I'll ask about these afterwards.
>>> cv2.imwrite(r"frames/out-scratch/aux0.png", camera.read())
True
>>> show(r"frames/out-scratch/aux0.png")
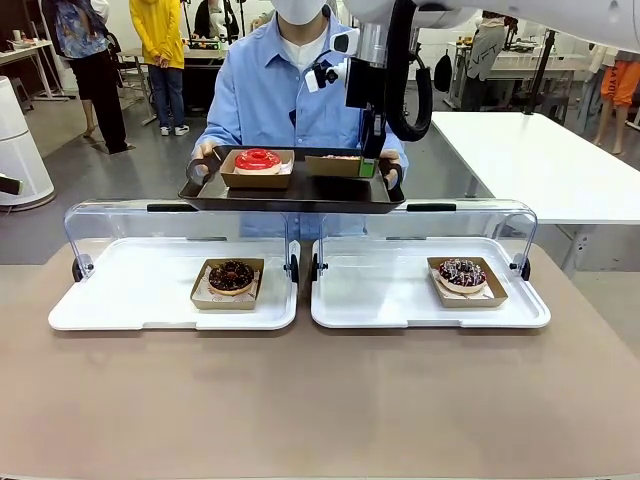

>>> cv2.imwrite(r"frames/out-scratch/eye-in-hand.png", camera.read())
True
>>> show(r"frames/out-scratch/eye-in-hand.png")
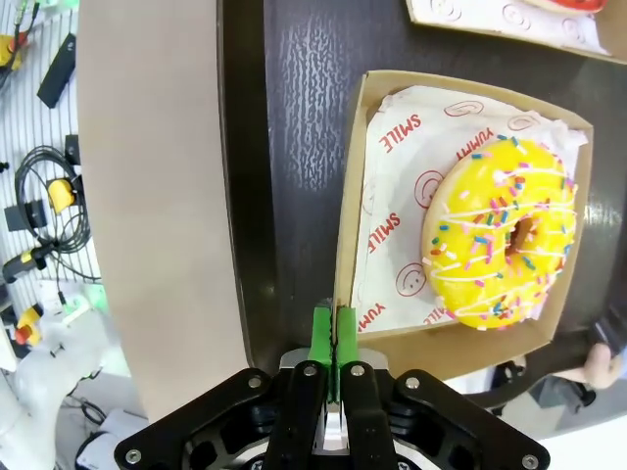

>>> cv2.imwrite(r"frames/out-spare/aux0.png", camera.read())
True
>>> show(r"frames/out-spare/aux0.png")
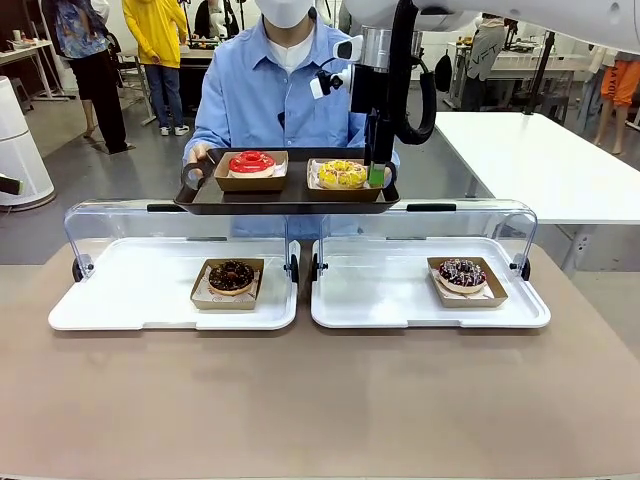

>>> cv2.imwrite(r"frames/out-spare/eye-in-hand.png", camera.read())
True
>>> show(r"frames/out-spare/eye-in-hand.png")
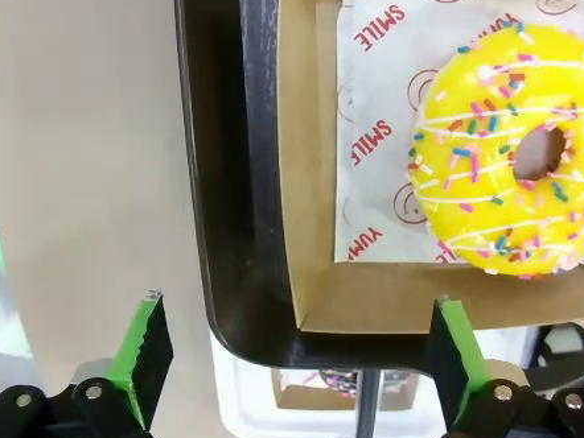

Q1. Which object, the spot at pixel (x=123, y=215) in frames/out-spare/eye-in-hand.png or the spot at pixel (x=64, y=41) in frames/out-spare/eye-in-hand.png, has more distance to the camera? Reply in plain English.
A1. Of the spot at pixel (x=123, y=215) in frames/out-spare/eye-in-hand.png and the spot at pixel (x=64, y=41) in frames/out-spare/eye-in-hand.png, the camera is farther from the spot at pixel (x=123, y=215) in frames/out-spare/eye-in-hand.png.

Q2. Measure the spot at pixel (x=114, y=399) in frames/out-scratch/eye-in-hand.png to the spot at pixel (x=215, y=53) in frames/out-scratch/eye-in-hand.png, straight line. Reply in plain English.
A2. Measured point to point, the spot at pixel (x=114, y=399) in frames/out-scratch/eye-in-hand.png and the spot at pixel (x=215, y=53) in frames/out-scratch/eye-in-hand.png are 87.0 inches apart.

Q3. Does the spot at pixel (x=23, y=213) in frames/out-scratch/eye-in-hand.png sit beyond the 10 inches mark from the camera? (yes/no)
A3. Yes

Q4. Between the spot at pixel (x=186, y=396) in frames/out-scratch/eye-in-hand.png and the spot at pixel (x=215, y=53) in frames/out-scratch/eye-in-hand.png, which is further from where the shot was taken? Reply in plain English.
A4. Of the spot at pixel (x=215, y=53) in frames/out-scratch/eye-in-hand.png and the spot at pixel (x=186, y=396) in frames/out-scratch/eye-in-hand.png, the one sitting further away is the spot at pixel (x=186, y=396) in frames/out-scratch/eye-in-hand.png.

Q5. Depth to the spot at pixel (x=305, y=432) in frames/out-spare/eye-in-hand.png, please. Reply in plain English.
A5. The spot at pixel (x=305, y=432) in frames/out-spare/eye-in-hand.png sits 20.4 inches from the camera.

